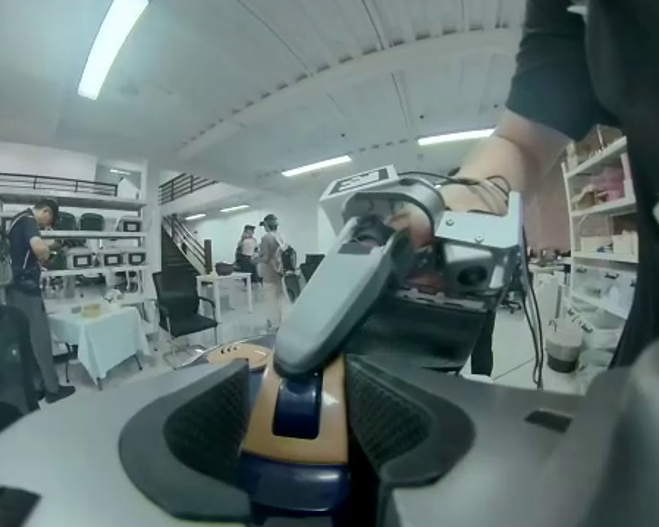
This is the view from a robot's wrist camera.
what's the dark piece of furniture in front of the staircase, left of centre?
It's a black chair with armrests.

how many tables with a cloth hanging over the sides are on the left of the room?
There is one, with a pale cloth over it.

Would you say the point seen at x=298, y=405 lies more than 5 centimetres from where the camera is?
Yes

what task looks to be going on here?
Gripping a tan and dark blue object with a hand-held gripper

